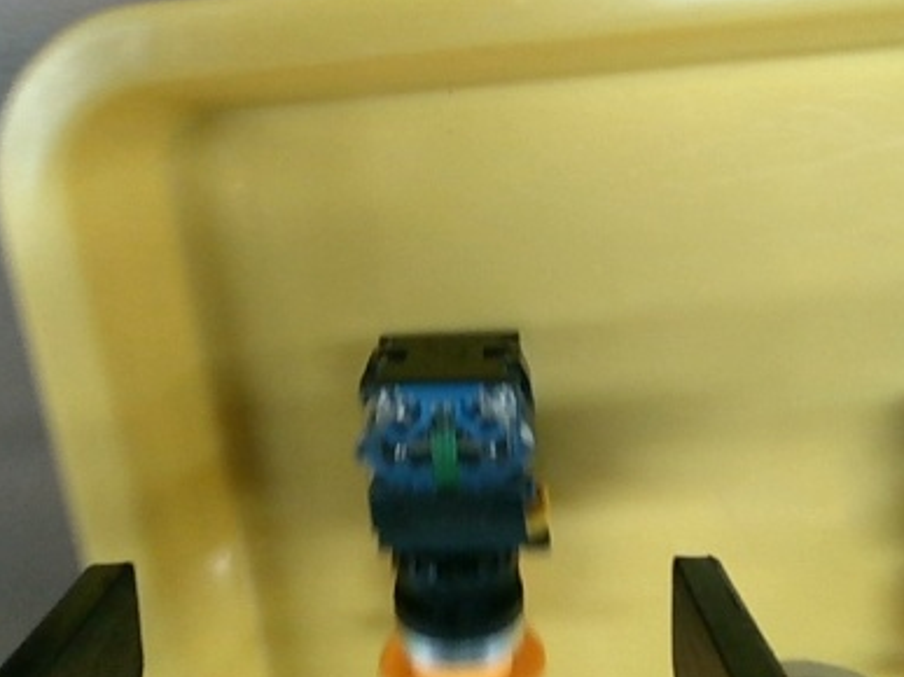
<question>need to line the fingers up with the yellow tray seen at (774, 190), which way, left or right?
[A] right
[B] left</question>
<answer>[A]</answer>
<question>If the hand keeps moving straight where it points, how far until the fingertips are level with the yellow tray?
[A] 0.036m
[B] 0.018m
[C] 0.005m
[D] 0.009m</question>
<answer>[A]</answer>
<question>Homework: given the wrist camera view, must the robot's hand move up or down to point directly at the yellow tray?
[A] down
[B] up</question>
<answer>[B]</answer>
